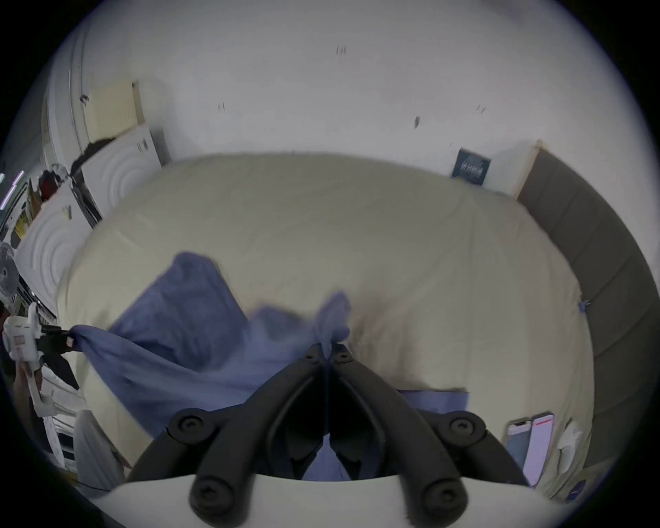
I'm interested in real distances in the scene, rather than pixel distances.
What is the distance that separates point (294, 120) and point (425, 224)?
2.555ft

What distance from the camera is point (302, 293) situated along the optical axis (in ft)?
1.00

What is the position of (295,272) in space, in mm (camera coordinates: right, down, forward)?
(-59, 14, 330)

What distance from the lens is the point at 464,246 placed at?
36.9 cm

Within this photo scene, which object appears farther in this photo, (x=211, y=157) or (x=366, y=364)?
(x=211, y=157)

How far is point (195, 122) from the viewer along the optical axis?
785 millimetres

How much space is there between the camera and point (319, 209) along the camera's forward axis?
0.45 m

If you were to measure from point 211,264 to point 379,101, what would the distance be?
2.816 feet

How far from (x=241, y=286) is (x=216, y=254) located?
0.11 meters

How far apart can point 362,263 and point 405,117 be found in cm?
74.2

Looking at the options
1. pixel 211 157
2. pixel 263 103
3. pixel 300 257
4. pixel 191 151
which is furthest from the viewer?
pixel 191 151

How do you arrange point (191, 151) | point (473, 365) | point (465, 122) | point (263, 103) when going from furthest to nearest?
point (191, 151)
point (263, 103)
point (465, 122)
point (473, 365)

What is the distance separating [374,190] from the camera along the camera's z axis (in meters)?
0.51

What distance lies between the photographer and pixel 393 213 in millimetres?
440

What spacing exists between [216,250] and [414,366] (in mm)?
414

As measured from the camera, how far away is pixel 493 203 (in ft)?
1.71

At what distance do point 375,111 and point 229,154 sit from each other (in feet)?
2.47

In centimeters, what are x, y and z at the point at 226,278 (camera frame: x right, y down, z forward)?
(-18.7, 2.5, 32.0)

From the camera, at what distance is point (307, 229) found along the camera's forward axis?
40.0cm

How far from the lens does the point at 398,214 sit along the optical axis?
438mm

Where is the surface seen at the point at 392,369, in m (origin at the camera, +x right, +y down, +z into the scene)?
(0.084, 0.141, 0.229)

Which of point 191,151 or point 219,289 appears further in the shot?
point 191,151

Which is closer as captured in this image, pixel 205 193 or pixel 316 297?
pixel 316 297
